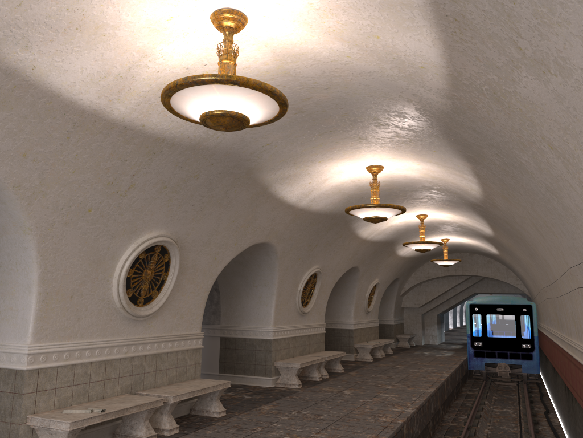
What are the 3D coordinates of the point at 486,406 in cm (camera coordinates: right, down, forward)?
(554, 533, 1434)

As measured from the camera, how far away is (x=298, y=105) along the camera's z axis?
19.4ft

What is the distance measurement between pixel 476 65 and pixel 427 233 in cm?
1280

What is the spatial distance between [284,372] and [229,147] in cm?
591

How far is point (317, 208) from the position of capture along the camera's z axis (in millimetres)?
9954

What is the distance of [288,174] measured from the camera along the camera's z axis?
26.3 feet

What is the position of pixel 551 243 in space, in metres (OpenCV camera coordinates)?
(3.37, 0.32, 6.53)

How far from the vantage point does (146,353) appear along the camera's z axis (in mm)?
7027

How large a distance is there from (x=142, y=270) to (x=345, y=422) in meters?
3.73

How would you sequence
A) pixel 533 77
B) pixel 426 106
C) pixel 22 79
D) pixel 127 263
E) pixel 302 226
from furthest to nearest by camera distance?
pixel 302 226 > pixel 127 263 > pixel 426 106 > pixel 22 79 > pixel 533 77

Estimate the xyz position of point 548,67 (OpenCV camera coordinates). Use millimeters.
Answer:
(1346, -795, 2644)

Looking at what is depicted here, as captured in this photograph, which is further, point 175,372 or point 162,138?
point 175,372

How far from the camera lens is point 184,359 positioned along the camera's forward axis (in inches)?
310

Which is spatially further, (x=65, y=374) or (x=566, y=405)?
(x=566, y=405)

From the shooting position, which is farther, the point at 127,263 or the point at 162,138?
the point at 127,263

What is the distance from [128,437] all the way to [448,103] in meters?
5.34

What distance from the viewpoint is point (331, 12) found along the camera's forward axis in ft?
12.6

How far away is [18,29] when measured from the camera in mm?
3764

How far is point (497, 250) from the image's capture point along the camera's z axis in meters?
15.8

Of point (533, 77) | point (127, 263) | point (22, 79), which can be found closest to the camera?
point (533, 77)

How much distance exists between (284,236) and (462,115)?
5610 millimetres

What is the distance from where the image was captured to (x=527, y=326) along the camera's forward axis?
16.1 m

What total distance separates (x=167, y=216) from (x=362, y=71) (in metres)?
3.37
